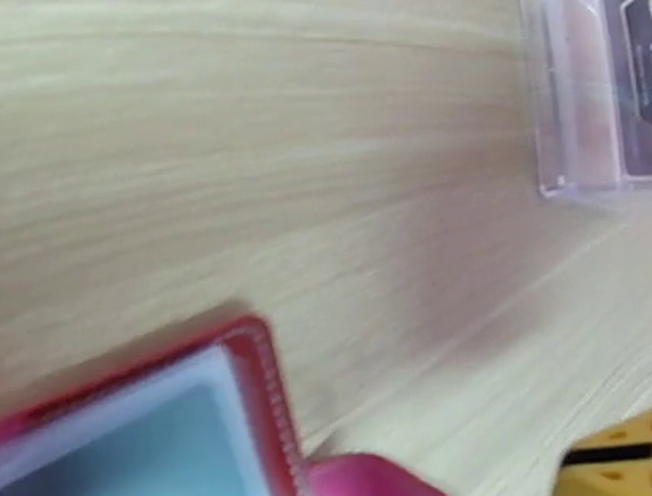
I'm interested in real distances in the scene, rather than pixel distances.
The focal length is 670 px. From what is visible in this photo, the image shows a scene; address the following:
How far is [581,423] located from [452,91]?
6.26 inches

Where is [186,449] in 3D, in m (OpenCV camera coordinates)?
(-0.027, 0.039, 0.126)

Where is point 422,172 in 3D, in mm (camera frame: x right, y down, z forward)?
(28, -22, 196)

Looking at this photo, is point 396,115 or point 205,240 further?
point 396,115

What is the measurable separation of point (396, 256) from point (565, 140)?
0.420 ft

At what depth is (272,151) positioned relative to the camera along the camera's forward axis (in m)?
0.154

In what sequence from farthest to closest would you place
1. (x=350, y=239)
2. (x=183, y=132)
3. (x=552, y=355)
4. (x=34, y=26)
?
(x=552, y=355), (x=350, y=239), (x=183, y=132), (x=34, y=26)

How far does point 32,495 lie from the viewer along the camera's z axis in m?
0.102

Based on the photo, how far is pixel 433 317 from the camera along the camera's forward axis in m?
0.195

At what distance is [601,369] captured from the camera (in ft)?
0.959

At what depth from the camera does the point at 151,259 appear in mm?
130

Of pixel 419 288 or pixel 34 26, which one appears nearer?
pixel 34 26

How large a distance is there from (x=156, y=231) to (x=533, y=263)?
158 mm

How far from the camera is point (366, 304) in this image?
175mm

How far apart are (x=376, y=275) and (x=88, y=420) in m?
0.089

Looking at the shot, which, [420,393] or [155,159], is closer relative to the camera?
[155,159]

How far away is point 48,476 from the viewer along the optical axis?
0.344ft

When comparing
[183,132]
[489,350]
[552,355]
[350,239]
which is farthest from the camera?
[552,355]

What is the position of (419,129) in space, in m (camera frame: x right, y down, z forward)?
(0.027, -0.035, 0.196)

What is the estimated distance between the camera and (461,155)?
0.212 metres

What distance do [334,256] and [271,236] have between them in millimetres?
21

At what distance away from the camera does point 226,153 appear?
145 millimetres

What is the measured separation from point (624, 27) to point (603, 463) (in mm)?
207
